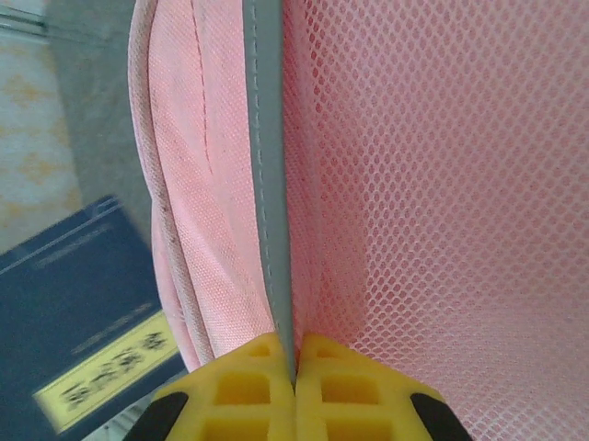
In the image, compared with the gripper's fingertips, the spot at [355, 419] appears lower.
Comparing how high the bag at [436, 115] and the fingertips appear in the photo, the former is higher.
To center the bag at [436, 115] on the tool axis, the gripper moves 0.034 m to the right and 0.056 m up.
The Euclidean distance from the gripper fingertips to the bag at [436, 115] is 0.070 m.
